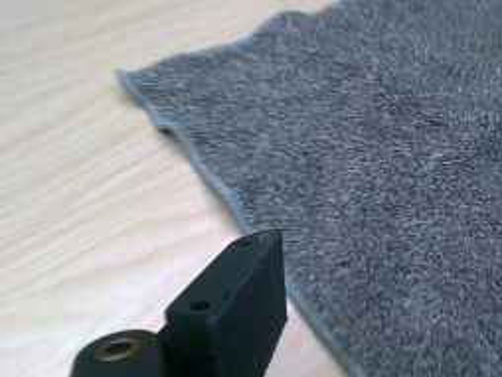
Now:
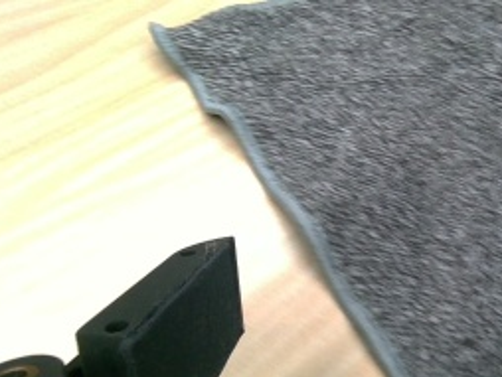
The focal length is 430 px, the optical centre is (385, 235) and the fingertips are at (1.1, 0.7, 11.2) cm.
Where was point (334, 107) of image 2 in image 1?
[256, 120]
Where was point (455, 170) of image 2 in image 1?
[344, 156]
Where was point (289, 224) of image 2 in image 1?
[214, 195]
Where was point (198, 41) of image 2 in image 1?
[152, 80]
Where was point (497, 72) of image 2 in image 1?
[374, 78]
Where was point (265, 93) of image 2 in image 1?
[204, 113]
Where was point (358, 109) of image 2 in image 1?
[273, 119]
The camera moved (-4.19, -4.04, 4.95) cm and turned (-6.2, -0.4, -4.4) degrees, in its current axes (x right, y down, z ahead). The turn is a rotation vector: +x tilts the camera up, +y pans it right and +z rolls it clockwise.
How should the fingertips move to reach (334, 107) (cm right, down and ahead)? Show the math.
Match in image 1: (256, 120)
Lens distortion: small
Without the rotation = (256, 120) rotated by (6.2, 0.4, 4.4) degrees = (266, 59)
Shift in x = 266 - 334 = -68 px
Pixels from centre = 266 - 385 = -119 px
Depth = (focal length * move right - pixels from centre * move ahead) / shift = (430 * (-4.19) - (-119) * 4.95) / (-68) = (-1801.7 - (-589.05)) / (-68) = -1212.65 / (-68) = 17.8 cm
Right of the camera = (x - centre x) * depth / focal length = (334 - 385) * 17.8 / 430 = -2.1 cm
Down from the camera = (y - centre y) * depth / focal length = (107 - 235) * 17.8 / 430 = -5.3 cm
From the fingertips = (right, down, depth) - fingertips = (-2.1, -5.3, 17.8) - (1.1, 0.7, 11.2) = (-3.2, -6.0, 6.6) cm
Between the fingers? no
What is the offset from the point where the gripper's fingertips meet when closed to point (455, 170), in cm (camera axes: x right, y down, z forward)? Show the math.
Match in image 1: (344, 156)
Lens distortion: small
Without the rotation = (344, 156) rotated by (6.2, 0.4, 4.4) degrees = (354, 104)
Shift in x = 354 - 455 = -101 px
Pixels from centre = 354 - 385 = -31 px
Depth = (focal length * move right - pixels from centre * move ahead) / shift = (430 * (-4.19) - (-31) * 4.95) / (-101) = (-1801.7 - (-153.45)) / (-101) = -1648.25 / (-101) = 16.3 cm
Right of the camera = (x - centre x) * depth / focal length = (455 - 385) * 16.3 / 430 = 2.7 cm
Down from the camera = (y - centre y) * depth / focal length = (170 - 235) * 16.3 / 430 = -2.5 cm
From the fingertips = (right, down, depth) - fingertips = (2.7, -2.5, 16.3) - (1.1, 0.7, 11.2) = (1.6, -3.2, 5.1) cm
Between the fingers? no
